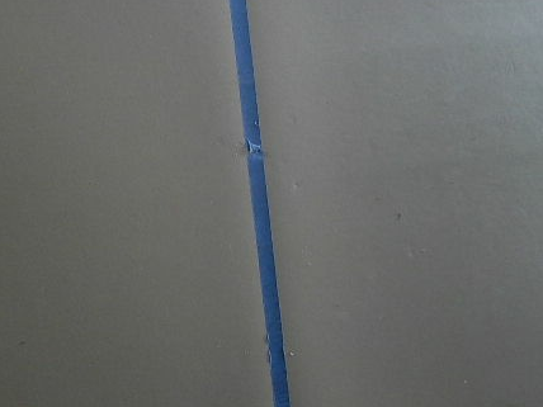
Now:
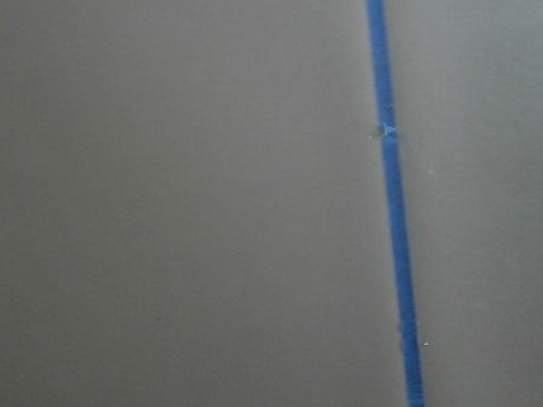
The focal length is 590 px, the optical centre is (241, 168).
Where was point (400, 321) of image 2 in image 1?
[267, 332]
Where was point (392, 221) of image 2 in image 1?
[259, 235]
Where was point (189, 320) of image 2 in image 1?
[55, 340]
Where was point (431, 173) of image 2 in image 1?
[295, 188]
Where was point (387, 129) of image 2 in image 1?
[252, 147]
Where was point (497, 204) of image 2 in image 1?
[356, 217]
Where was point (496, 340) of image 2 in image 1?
[357, 347]
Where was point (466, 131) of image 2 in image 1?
[327, 148]
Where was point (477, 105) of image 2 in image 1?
[337, 124]
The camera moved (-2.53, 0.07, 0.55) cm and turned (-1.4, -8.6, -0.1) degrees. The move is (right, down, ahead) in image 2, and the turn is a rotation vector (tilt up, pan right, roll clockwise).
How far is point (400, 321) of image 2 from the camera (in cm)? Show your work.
In image 1: (267, 332)
Lens distortion: small
Corrected for the turn = (267, 332) rotated by (1.4, 8.6, 0.1) degrees = (356, 319)
Shift in x = 356 − 400 = -44 px
Pixels from centre = 356 − 241 = 115 px
Depth = (focal length × move right − pixels from centre × move ahead) ÷ shift = (590 × (-2.53) − 115 × 0.55) ÷ (-44) = (-1492.7 − 63.25) ÷ (-44) = -1555.95 ÷ (-44) = 35.4 cm
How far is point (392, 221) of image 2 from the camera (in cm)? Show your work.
In image 1: (259, 235)
Lens distortion: small
Corrected for the turn = (259, 235) rotated by (1.4, 8.6, 0.1) degrees = (348, 221)
Shift in x = 348 − 392 = -44 px
Pixels from centre = 348 − 241 = 107 px
Depth = (focal length × move right − pixels from centre × move ahead) ÷ shift = (590 × (-2.53) − 107 × 0.55) ÷ (-44) = (-1492.7 − 58.85) ÷ (-44) = -1551.55 ÷ (-44) = 35.3 cm
